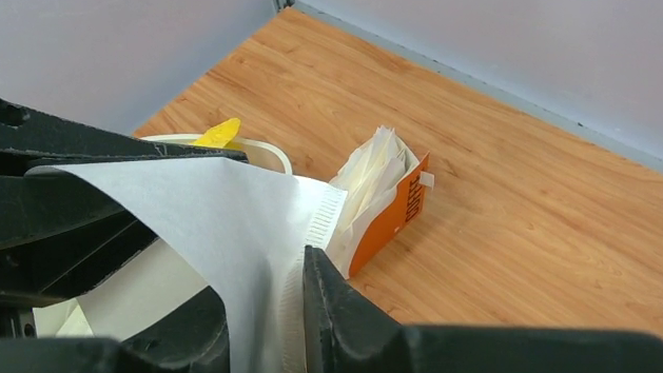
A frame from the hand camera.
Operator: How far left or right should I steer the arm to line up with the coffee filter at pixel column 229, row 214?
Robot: Left by 1.0 centimeters
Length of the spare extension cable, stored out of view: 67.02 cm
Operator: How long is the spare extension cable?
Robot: The spare extension cable is 67.02 cm long.
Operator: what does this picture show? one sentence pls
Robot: A wrist-camera style view of a black gripper holding a white paper filter-like piece above a wood-look surface, with an open box of similar papers and a pale container behind it.
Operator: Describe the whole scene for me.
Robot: A black gripper is holding a thin white paper piece with a crimped edge, over a wood-grain surface. Behind it there's an open orange and white box packed with more off-white paper pieces, and a pale round-rimmed container with something yellow sticking out. Plain light-grey walls or panels border the surface at the back.
